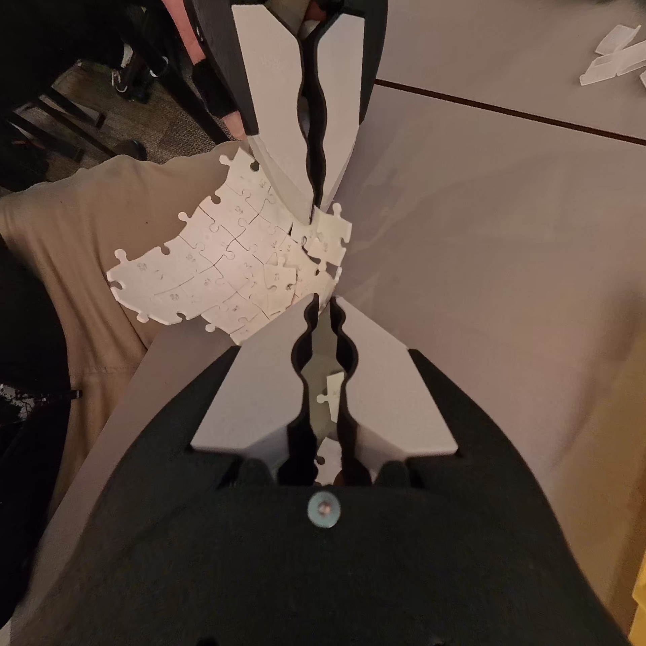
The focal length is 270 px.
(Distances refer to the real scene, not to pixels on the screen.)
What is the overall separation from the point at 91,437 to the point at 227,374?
0.285m

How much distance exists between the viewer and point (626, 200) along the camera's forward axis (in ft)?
0.463

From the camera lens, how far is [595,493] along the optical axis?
12.8cm

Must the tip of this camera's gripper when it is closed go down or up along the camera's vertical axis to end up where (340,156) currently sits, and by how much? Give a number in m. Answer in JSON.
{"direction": "up", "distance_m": 0.079}

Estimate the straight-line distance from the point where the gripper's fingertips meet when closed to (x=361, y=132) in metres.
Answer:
0.132

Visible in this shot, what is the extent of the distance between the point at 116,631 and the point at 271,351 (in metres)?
0.066

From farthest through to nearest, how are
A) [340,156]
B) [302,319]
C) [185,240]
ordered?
[185,240]
[340,156]
[302,319]

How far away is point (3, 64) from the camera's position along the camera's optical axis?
0.183 meters

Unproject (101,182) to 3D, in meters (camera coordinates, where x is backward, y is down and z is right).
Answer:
(-0.277, -0.143, -0.226)

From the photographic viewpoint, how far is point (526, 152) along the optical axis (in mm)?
159

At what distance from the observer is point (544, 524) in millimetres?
52

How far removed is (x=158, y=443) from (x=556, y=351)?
0.179 metres

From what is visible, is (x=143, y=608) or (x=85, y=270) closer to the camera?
(x=143, y=608)

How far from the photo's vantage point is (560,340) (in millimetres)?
141

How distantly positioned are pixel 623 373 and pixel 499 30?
232 mm

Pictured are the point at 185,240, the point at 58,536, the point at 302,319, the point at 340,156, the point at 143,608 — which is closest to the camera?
the point at 143,608

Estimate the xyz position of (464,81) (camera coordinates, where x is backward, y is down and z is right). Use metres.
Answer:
(-0.187, -0.167, 0.098)

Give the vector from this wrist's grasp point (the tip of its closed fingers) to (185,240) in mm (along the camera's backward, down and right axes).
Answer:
(-27, -40, -91)

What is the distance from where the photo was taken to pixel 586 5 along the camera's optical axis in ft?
0.557

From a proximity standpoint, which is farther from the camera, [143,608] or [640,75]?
[640,75]

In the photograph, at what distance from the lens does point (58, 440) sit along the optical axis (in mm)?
243

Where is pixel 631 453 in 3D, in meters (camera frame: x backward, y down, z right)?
(-0.127, 0.061, 0.144)

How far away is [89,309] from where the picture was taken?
28.0 centimetres

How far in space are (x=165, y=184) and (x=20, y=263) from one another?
0.170m

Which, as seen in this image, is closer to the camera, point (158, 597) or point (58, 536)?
point (158, 597)

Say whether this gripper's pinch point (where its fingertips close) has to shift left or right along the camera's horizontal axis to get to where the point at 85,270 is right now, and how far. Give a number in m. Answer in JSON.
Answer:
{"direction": "left", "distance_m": 0.242}

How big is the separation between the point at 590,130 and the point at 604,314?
113mm
